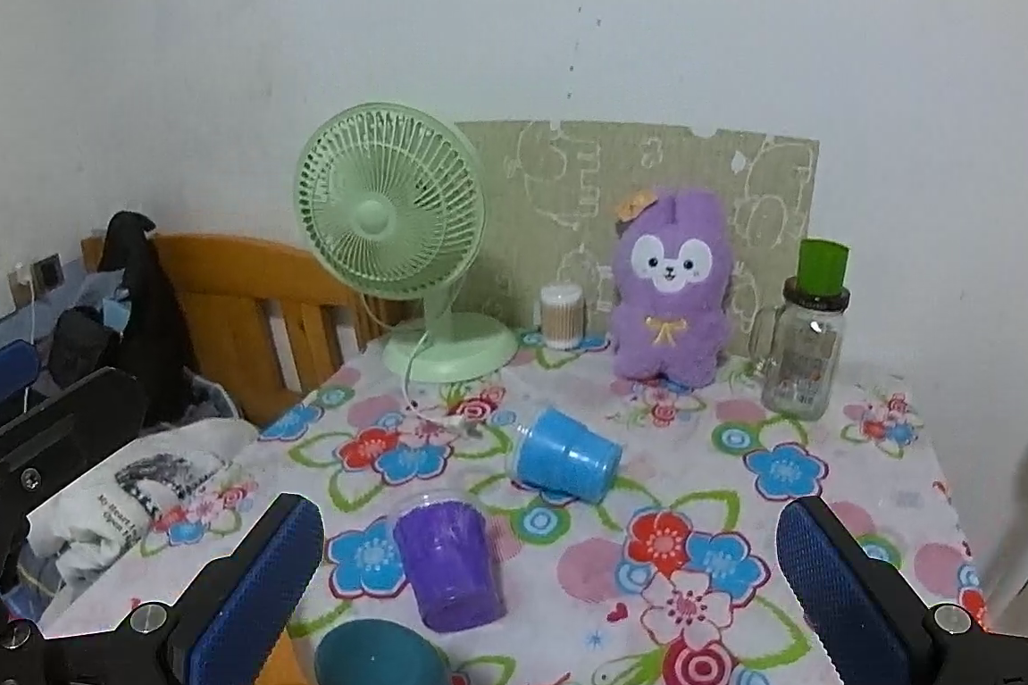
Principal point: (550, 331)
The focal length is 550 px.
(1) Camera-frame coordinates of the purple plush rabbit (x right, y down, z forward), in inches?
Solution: (5.5, -4.1, 23.5)
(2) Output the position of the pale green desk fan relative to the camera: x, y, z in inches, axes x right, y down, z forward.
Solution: (-6.2, -6.2, 19.7)
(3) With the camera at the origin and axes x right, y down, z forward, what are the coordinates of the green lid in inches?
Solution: (10.6, -3.3, 19.2)
